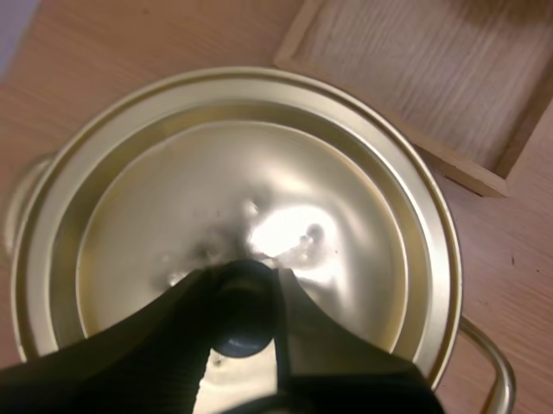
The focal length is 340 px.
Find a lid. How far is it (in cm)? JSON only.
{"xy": [216, 166], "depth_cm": 14.5}
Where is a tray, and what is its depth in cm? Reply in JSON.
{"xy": [458, 72], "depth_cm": 20.7}
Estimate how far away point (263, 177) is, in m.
0.146
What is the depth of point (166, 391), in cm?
8.3
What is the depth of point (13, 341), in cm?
21.5
